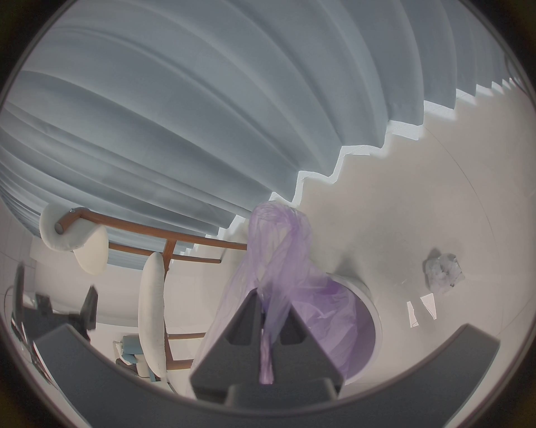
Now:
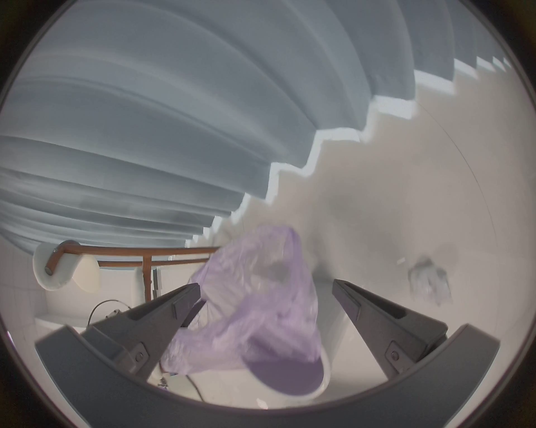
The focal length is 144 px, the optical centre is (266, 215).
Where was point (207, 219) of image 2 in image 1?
[227, 218]
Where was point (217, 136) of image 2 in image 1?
[261, 138]
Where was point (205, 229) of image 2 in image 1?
[221, 230]
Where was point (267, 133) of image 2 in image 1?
[309, 140]
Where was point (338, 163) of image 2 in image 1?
[359, 174]
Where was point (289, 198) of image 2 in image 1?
[313, 202]
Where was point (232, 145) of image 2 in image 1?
[271, 148]
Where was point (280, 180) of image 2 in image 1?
[304, 187]
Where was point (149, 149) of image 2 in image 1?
[206, 133]
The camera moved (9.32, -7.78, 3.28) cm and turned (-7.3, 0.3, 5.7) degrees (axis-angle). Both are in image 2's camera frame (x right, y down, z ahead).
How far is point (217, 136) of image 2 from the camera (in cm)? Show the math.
In image 1: (261, 138)
Lens distortion: too large to triangulate
Depth by eye ≈ 37.2 cm
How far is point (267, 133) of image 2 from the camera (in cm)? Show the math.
In image 1: (309, 140)
Lens distortion: too large to triangulate
Depth by eye ≈ 30.3 cm
